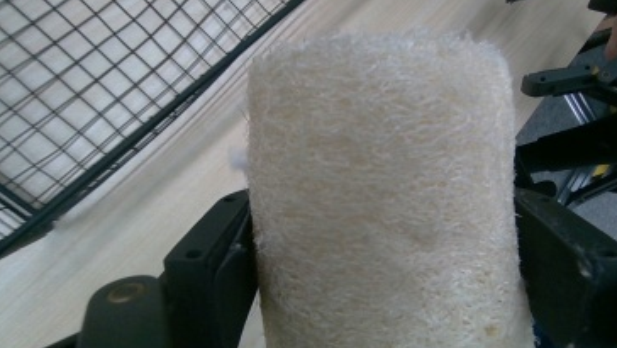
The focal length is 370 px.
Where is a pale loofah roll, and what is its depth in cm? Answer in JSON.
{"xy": [380, 143], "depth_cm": 6.5}
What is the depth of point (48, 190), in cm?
19.4
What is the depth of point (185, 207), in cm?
22.4
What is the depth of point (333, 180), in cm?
6.8
